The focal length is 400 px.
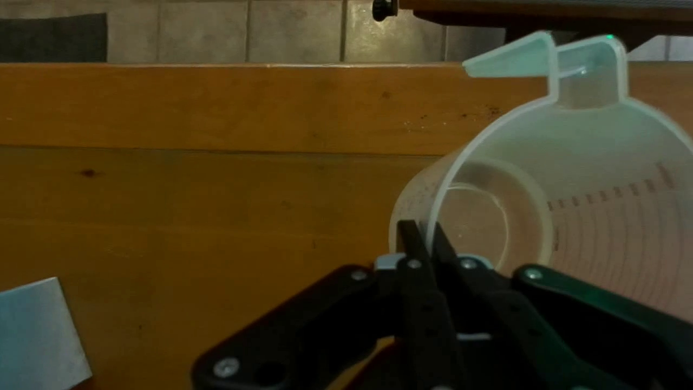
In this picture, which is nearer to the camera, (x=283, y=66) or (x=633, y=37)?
(x=283, y=66)

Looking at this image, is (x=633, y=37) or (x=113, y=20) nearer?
(x=633, y=37)

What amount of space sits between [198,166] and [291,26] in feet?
3.482

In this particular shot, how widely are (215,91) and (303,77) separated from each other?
90 mm

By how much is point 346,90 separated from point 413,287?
0.958 feet

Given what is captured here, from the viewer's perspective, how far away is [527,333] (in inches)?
3.47

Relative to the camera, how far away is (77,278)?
42.4 centimetres

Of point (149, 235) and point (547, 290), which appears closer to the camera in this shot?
point (547, 290)

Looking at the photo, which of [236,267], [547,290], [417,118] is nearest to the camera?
[547,290]

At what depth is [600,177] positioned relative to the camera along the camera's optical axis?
0.206 m

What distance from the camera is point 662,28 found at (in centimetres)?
49.4

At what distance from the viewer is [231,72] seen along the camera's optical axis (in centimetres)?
38.8

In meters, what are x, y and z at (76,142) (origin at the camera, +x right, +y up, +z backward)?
(-0.288, 0.059, -0.419)

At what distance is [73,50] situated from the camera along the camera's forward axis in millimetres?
1477

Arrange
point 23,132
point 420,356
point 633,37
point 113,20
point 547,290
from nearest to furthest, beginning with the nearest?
point 420,356 < point 547,290 < point 23,132 < point 633,37 < point 113,20

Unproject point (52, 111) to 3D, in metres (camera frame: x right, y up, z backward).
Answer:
(-0.316, 0.091, -0.423)

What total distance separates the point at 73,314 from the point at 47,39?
153.8 centimetres

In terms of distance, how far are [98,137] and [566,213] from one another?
1.425 ft

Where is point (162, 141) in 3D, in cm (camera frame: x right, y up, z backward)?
(-18.9, 5.7, -40.1)

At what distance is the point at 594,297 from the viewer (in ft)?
0.356

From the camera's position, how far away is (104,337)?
42.1 cm

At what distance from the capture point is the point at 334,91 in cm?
37.4

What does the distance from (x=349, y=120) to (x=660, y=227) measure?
0.250 meters
